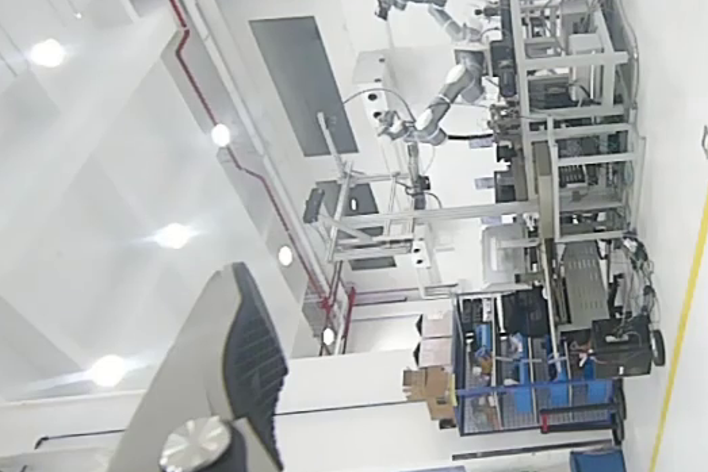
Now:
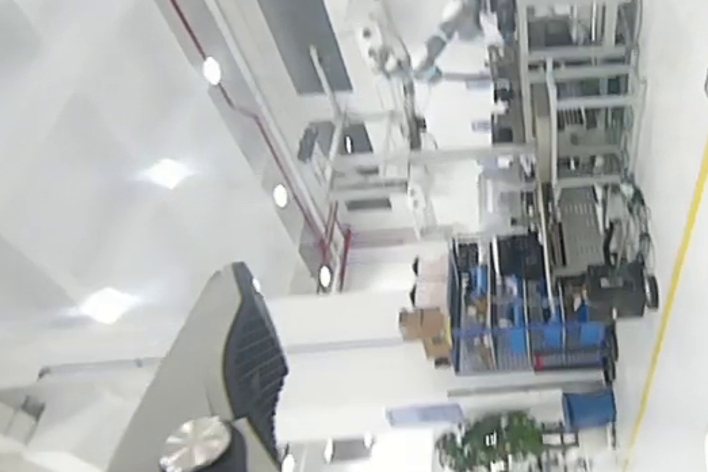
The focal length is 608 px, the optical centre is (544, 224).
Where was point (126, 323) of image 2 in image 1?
[127, 387]
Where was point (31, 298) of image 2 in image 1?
[33, 365]
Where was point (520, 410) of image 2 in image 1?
out of view
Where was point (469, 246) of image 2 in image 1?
[473, 302]
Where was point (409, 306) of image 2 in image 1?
[413, 365]
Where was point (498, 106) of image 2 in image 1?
[501, 164]
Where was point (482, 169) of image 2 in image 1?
[486, 226]
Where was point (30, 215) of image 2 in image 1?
[37, 280]
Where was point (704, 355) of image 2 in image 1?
out of view
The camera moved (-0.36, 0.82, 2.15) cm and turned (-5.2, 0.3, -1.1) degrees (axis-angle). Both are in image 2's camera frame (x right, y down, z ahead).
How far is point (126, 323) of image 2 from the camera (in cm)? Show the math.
Same point in image 1: (127, 387)
Lens distortion: small
Corrected for the turn = (127, 387) rotated by (5.2, -0.3, 1.1) degrees = (128, 322)
Disparity in x = 128 − 126 = 2 px, too small to triangulate
Estimated depth ≈ 523.9 cm
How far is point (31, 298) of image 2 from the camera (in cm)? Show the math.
Same point in image 1: (33, 365)
Lens distortion: small
Corrected for the turn = (33, 365) rotated by (5.2, -0.3, 1.1) degrees = (34, 299)
Disparity in x = 34 − 31 = 3 px, too small to triangulate
Estimated depth ≈ 470.0 cm
